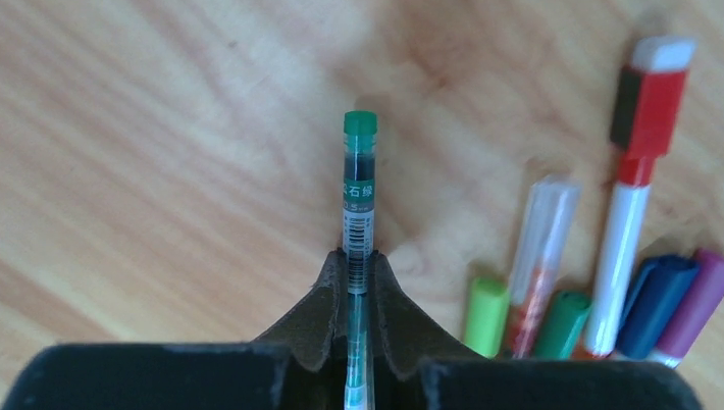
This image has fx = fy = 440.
### Less than 7.5 centimeters from the camera: is that where the surface at (97, 132) is? Answer yes or no.
no

### Less than 8.8 centimeters from the camera: is that where the surface at (130, 17) is? Answer yes or no.
no

### Less than 30 centimeters from the camera: is that where the surface at (58, 8) is? Answer yes or no.
yes

### Less than 30 centimeters from the camera: is that where the surface at (535, 52) is? Answer yes or no.
yes

### Less than 24 centimeters from the camera: is that where the surface at (48, 149) is? Answer yes or no.
yes

